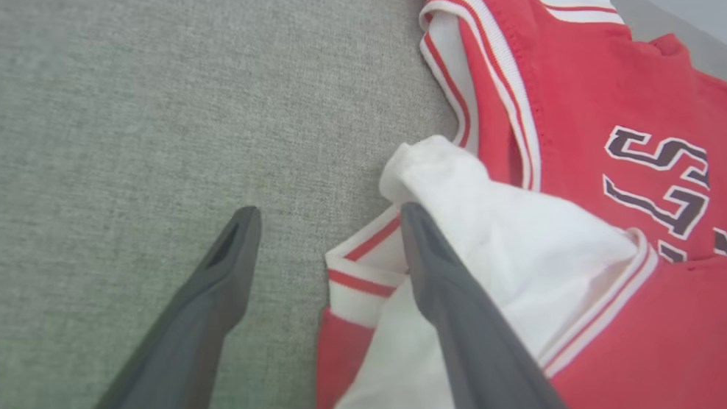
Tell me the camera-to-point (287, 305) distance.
Approx. 0.120 metres.

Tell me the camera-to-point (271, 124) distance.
Approx. 0.139 metres.

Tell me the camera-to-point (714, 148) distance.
Approx. 0.246 metres.

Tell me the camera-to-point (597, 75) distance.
Approx. 0.216 metres.

